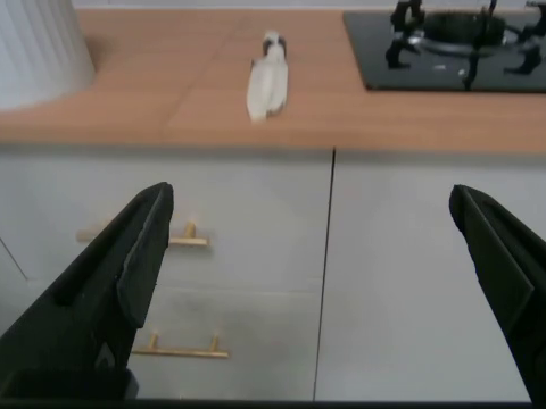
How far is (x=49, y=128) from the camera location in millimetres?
355

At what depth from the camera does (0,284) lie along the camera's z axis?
54.7cm

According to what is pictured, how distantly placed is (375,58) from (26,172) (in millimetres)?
439

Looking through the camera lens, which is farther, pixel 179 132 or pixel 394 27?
pixel 394 27

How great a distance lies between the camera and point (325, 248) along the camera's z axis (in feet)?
1.527

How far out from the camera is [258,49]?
0.540 m

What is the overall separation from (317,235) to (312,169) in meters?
0.102

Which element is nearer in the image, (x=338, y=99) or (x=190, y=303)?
(x=338, y=99)

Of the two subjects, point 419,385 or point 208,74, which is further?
point 419,385

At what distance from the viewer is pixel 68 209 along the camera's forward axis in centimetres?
43.5

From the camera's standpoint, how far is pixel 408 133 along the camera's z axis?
0.343 metres

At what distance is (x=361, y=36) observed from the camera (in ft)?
1.883

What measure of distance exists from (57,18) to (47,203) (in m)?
0.199

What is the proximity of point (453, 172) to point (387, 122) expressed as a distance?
0.088 m

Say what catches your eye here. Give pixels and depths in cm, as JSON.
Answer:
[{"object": "drawer fronts", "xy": [243, 273], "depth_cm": 50.3}]

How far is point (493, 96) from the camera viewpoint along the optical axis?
399 millimetres

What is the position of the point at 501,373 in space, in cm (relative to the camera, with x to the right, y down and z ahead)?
(43.7, 32.4, 68.8)

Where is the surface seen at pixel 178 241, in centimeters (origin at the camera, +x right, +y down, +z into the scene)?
(-11.3, 4.4, 44.9)
